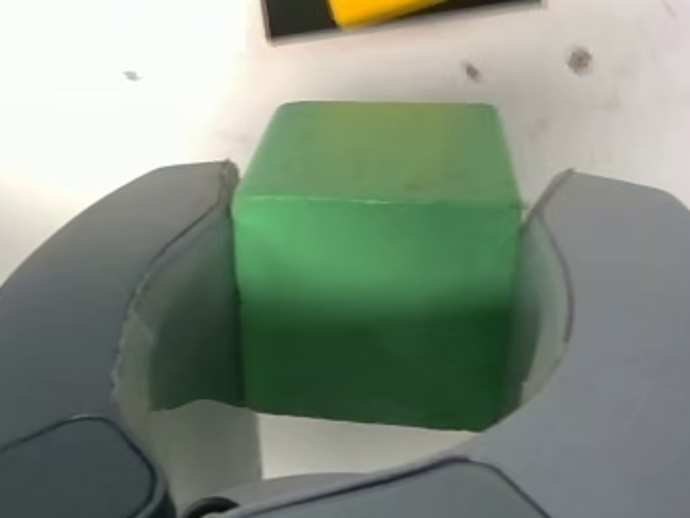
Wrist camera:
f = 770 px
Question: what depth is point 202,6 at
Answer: 271 mm

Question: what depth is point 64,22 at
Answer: 270 mm

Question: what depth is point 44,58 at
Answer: 276 mm

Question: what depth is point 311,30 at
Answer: 278 mm

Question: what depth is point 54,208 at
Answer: 307 mm

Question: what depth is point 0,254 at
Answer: 316 mm

